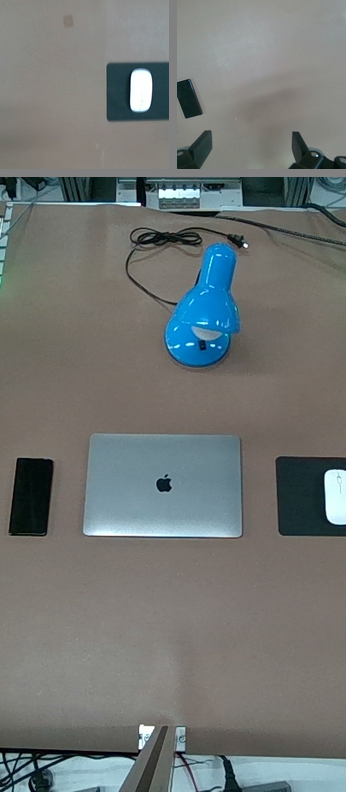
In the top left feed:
Prompt: How long does the mouse at [141, 90] measure from end to end?
(1) 12.2cm
(2) 5.7cm
Response: 1

Prompt: Edge to edge, how wide is the mouse at [141, 90]?
(1) 6.0cm
(2) 3.2cm
Response: 1

Prompt: Depth reading at the mouse at [141, 90]?
(1) 60.4cm
(2) 39.5cm
(3) 92.4cm
Response: 1

